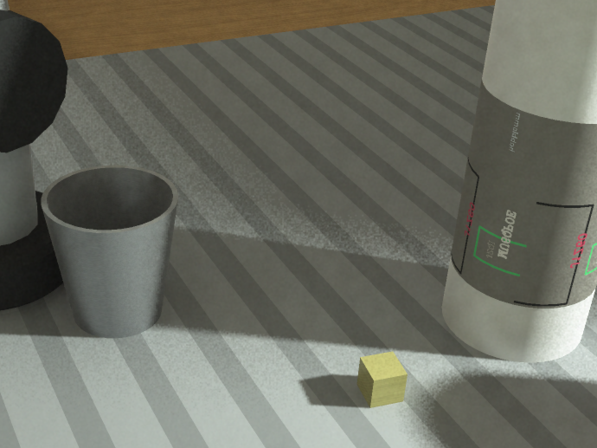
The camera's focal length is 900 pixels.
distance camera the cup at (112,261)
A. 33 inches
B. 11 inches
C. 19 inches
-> C.
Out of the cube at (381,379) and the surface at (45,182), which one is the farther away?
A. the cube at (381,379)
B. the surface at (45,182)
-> B.
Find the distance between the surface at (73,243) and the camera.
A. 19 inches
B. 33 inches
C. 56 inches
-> A.
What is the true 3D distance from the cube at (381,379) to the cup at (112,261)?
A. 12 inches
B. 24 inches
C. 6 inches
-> C.
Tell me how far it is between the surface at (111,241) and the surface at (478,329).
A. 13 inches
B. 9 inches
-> B.
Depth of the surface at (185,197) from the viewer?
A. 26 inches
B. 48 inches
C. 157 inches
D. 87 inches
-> A.
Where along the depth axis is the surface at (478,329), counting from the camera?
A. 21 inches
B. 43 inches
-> A.
